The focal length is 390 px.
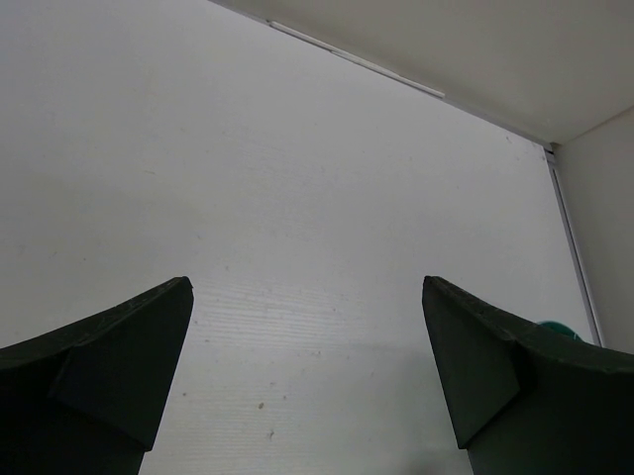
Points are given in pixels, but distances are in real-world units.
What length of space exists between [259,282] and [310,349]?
8.8 cm

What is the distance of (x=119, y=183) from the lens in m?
0.370

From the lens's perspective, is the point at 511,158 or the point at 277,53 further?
the point at 511,158

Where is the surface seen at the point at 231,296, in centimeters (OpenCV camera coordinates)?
(-8.7, 5.3, 38.3)

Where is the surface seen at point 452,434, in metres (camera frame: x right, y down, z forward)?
(0.153, 0.222, 0.445)

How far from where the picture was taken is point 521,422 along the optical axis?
0.255ft

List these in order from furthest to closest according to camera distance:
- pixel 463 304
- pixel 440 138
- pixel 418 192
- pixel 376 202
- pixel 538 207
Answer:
pixel 538 207
pixel 440 138
pixel 418 192
pixel 376 202
pixel 463 304

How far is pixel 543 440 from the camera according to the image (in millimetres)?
71

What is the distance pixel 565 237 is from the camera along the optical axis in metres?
0.704

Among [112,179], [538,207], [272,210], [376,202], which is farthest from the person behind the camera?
[538,207]

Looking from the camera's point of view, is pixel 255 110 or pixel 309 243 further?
pixel 255 110

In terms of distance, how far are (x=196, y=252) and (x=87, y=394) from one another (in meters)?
0.307

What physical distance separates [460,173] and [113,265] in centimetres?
51.3

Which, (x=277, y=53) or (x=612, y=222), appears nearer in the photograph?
(x=277, y=53)

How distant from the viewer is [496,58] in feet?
2.028

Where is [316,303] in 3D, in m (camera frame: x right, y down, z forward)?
(-0.004, 0.066, 0.424)

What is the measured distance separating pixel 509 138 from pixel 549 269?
0.854 ft

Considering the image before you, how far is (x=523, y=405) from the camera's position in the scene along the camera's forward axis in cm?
7.7

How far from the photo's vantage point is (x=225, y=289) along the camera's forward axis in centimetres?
38.3

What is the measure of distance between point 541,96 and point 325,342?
2.009ft

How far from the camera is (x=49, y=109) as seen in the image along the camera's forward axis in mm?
364

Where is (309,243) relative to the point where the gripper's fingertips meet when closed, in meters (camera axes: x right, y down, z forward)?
(-0.006, -0.015, 0.297)

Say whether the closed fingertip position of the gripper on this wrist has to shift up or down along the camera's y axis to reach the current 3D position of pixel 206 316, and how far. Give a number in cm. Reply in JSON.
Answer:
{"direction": "down", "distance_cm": 5.3}

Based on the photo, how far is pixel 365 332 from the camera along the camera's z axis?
1.441 ft

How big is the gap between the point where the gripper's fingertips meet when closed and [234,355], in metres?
0.245

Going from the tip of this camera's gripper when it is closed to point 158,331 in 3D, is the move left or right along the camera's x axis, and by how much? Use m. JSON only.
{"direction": "left", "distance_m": 0.045}

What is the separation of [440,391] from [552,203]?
1.540 ft
